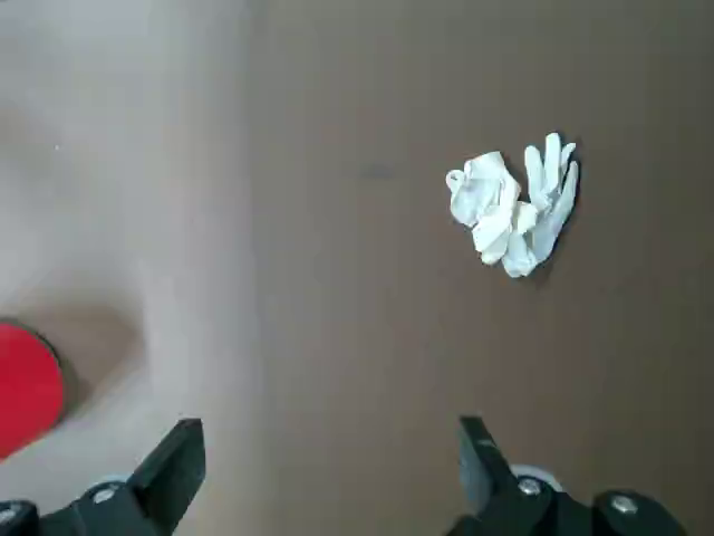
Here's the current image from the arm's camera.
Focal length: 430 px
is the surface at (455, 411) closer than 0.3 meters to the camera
no

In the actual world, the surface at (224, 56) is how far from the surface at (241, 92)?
0.051 meters

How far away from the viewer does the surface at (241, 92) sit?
0.576 meters

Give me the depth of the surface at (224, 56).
0.572 meters

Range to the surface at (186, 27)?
0.570 meters

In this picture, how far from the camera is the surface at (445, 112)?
0.573 meters

